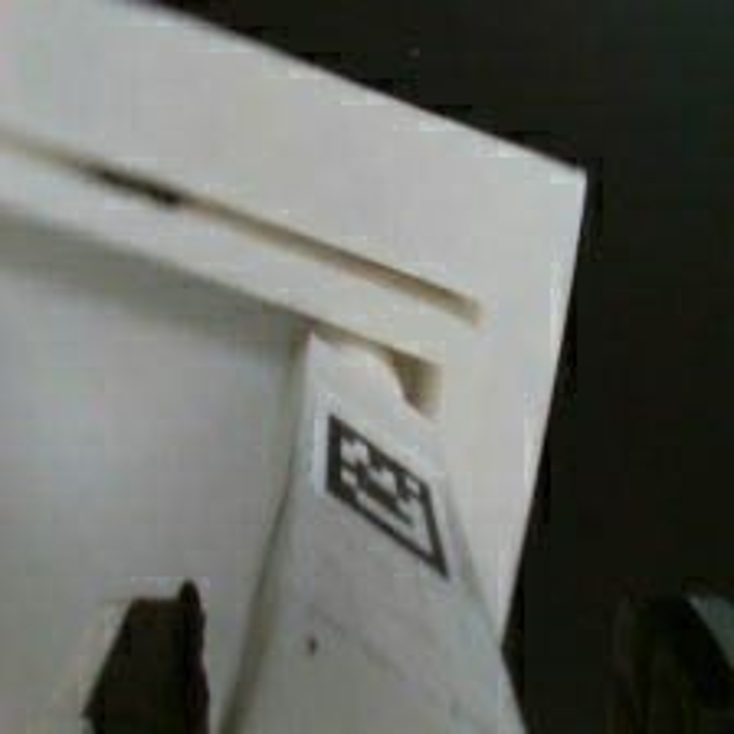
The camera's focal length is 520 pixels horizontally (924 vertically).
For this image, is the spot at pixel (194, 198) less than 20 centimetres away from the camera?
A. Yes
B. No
A.

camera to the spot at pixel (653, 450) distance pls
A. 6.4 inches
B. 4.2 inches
A.

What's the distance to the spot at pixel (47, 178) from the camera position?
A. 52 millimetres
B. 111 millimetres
B.

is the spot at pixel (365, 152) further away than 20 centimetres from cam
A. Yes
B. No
B.

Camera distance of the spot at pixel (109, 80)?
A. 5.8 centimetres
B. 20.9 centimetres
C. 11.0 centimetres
C.

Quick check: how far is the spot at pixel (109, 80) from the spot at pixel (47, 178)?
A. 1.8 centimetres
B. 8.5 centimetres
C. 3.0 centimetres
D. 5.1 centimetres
A.

